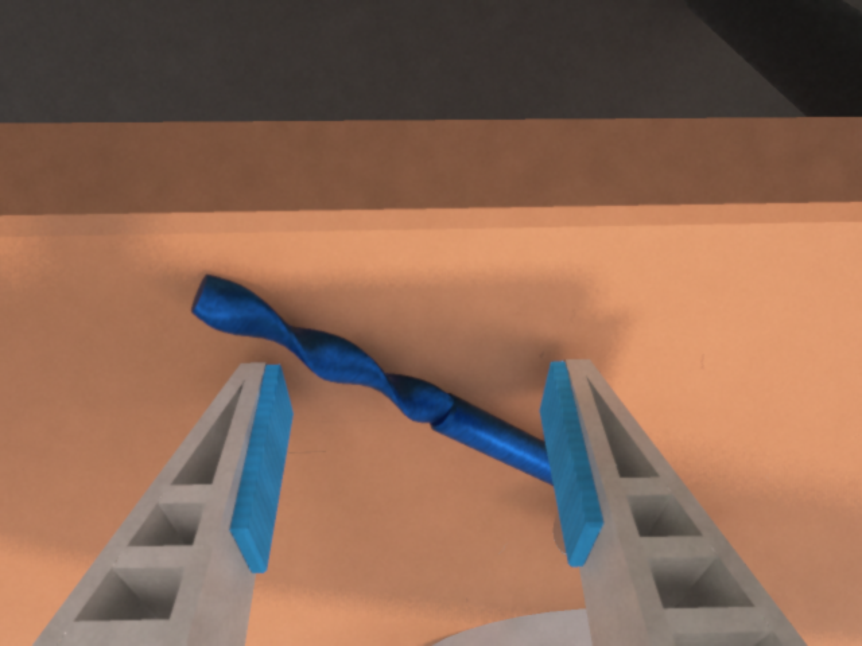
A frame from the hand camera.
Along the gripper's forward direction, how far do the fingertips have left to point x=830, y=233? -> 0.5 centimetres.
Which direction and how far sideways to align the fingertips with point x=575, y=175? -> 2.4 centimetres to the right.
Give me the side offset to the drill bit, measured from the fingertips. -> 0.9 centimetres to the left.
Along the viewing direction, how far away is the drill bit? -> 9.3 centimetres.
